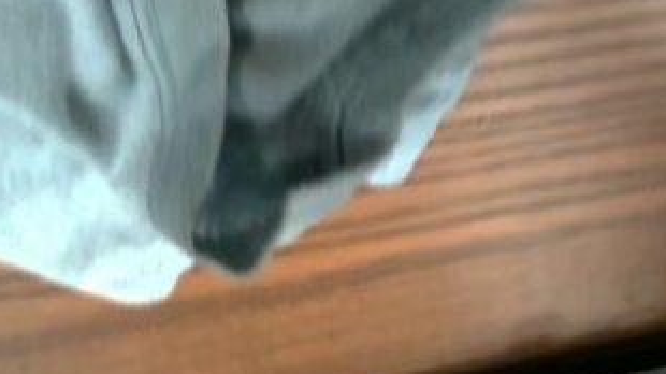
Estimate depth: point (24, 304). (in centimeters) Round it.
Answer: 20 centimetres
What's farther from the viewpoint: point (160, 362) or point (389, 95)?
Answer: point (160, 362)
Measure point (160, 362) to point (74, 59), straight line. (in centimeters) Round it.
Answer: 13 centimetres
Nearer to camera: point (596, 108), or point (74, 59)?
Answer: point (74, 59)
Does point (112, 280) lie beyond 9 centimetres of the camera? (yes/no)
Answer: yes
